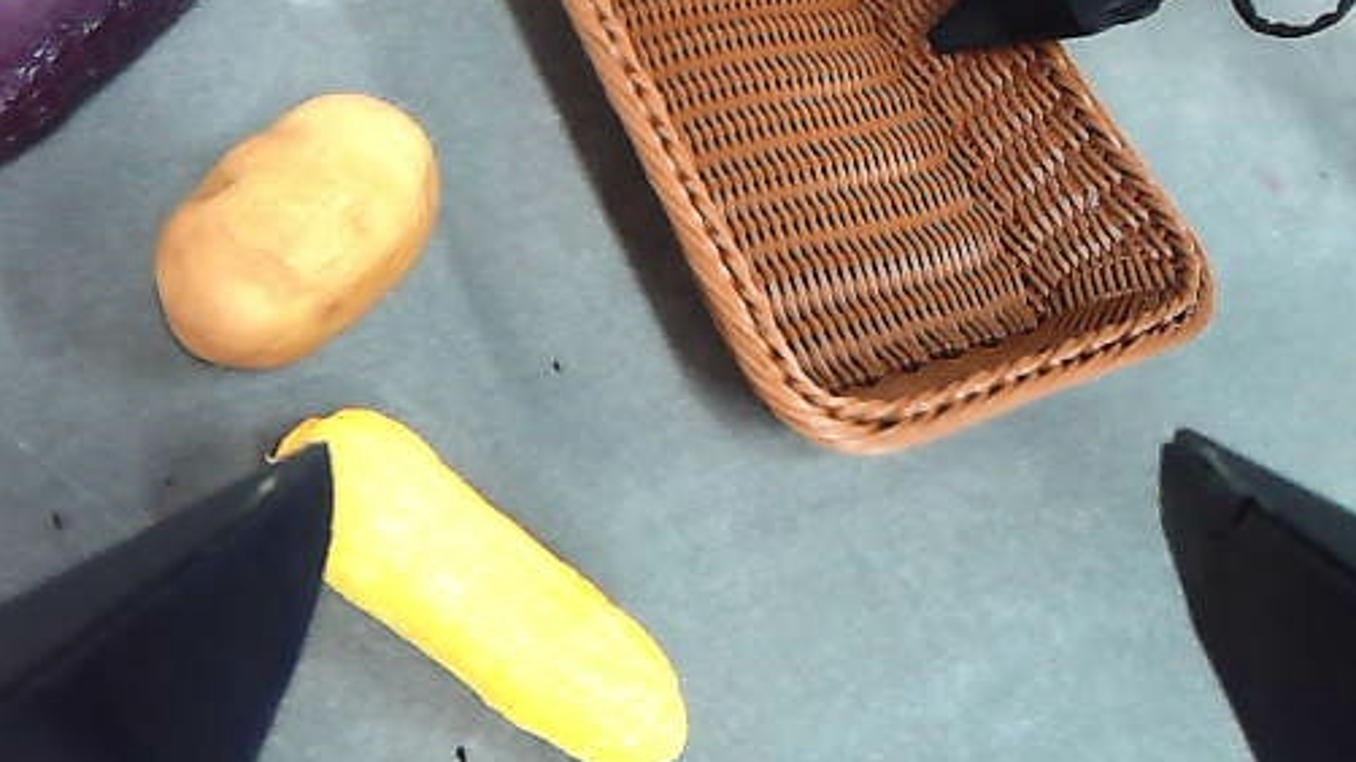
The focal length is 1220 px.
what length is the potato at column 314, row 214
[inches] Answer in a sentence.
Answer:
Lengthwise, the potato at column 314, row 214 comes in at around 3.5 inches.
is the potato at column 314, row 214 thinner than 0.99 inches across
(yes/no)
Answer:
no
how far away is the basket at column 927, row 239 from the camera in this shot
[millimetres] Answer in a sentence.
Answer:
The distance between the lens and the basket at column 927, row 239 is 481 millimetres.
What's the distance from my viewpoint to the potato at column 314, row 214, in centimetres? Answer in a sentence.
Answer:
The camera sees the potato at column 314, row 214 at a depth of 34.3 centimetres.
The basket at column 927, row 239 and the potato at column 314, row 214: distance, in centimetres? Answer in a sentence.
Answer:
The distance separating the basket at column 927, row 239 and the potato at column 314, row 214 is roughly 23.6 centimetres.
